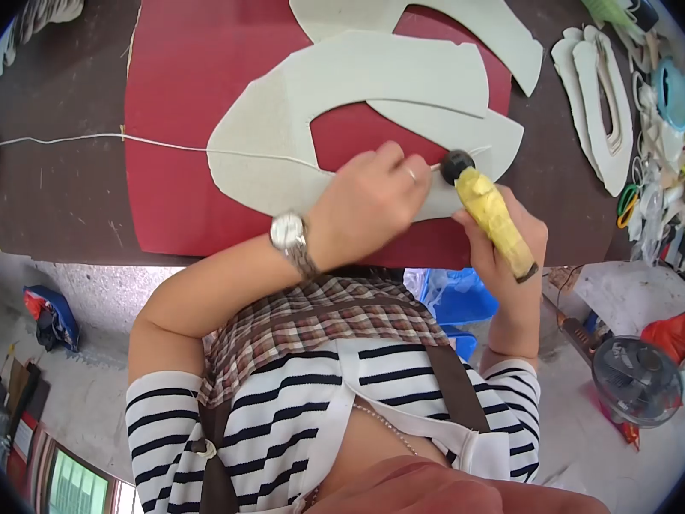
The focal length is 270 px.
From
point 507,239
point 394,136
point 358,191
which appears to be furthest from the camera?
point 394,136

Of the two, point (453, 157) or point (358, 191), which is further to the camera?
point (453, 157)

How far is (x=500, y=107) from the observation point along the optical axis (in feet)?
0.689

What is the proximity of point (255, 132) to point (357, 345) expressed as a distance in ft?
0.686

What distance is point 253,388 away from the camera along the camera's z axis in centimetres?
17.2

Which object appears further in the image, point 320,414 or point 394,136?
point 394,136

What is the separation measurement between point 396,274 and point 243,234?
329 mm

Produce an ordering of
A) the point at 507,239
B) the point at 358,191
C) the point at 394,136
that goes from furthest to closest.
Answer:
1. the point at 394,136
2. the point at 358,191
3. the point at 507,239

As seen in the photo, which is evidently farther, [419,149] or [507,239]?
[419,149]

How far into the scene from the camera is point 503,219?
0.518 ft

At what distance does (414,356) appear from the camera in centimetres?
21.5

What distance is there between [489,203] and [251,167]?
0.202 metres

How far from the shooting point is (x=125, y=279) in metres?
0.992

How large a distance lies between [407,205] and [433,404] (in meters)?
0.169

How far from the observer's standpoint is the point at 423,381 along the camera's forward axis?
7.93 inches

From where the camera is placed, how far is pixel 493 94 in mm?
201

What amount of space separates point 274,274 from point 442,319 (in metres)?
1.398

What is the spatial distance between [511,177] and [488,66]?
0.455 ft

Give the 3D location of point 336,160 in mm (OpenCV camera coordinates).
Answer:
(-6, -87, 229)

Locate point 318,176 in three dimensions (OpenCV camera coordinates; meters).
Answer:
(-0.022, -0.073, 0.233)

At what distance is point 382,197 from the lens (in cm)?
18.6

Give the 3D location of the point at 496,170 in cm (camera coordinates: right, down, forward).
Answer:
(17.1, -9.5, 24.6)

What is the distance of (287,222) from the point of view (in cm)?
21.7
